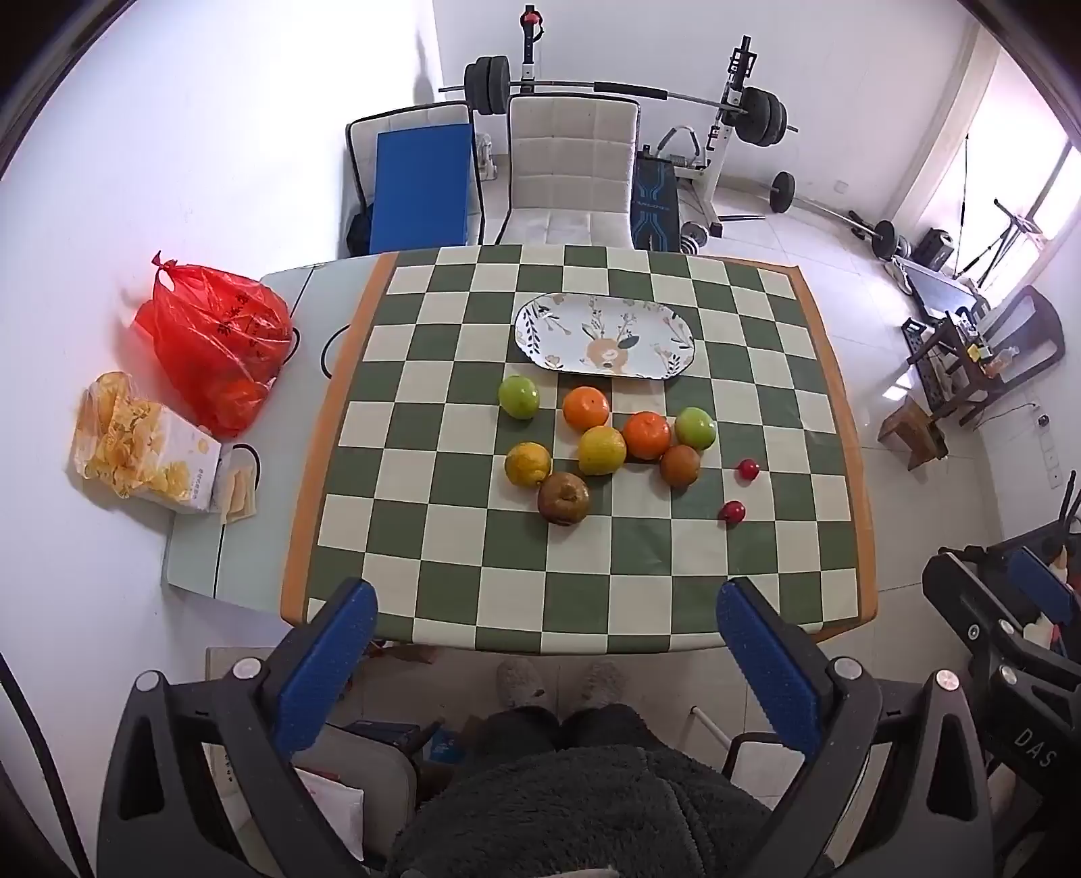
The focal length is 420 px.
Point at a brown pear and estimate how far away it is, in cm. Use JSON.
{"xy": [563, 498], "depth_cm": 48.5}
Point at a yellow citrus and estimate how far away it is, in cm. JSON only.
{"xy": [602, 451], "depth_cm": 50.8}
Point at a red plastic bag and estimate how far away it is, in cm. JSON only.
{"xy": [213, 338], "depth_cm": 45.2}
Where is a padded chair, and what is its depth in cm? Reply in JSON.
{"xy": [571, 169], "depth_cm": 105.4}
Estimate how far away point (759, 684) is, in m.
0.08
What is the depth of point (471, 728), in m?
1.07
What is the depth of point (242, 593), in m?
0.46
